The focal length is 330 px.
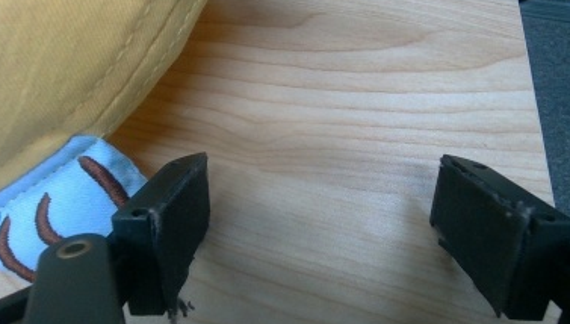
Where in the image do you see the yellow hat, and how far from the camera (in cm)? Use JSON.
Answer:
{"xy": [59, 64], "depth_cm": 7.0}

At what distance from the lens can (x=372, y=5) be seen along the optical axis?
15.6 cm

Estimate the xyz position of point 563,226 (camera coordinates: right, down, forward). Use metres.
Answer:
(0.051, 0.012, 0.060)

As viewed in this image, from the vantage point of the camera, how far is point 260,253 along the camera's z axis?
0.101m

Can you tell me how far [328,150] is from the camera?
11.8 cm

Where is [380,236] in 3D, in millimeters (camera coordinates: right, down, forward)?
(30, 23, 102)

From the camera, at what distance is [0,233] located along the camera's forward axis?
8.6 cm

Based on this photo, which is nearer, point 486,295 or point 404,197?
point 486,295

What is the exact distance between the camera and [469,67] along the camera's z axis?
136 mm

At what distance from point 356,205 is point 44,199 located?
0.089 metres

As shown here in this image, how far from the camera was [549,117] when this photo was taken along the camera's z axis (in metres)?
0.866

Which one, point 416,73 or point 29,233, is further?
point 416,73

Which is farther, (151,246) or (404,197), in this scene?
(404,197)

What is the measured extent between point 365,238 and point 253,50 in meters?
0.091

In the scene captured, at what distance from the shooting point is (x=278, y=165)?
11.5 cm

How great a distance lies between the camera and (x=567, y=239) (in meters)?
0.061

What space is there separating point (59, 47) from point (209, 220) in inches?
2.37

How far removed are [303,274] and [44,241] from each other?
0.070m
